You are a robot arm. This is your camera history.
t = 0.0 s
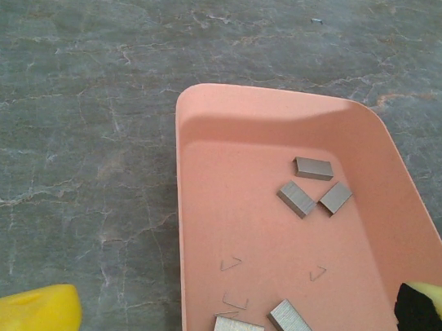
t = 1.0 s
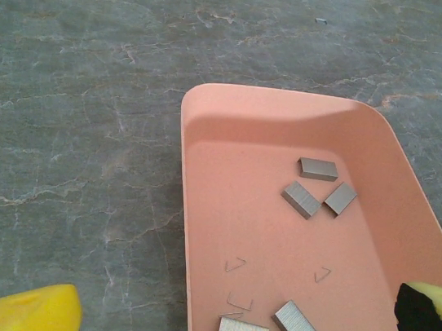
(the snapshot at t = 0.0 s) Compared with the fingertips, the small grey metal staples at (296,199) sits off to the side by 3.7 cm to the right.
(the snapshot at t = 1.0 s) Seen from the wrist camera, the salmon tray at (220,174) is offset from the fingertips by 1.0 cm to the left.
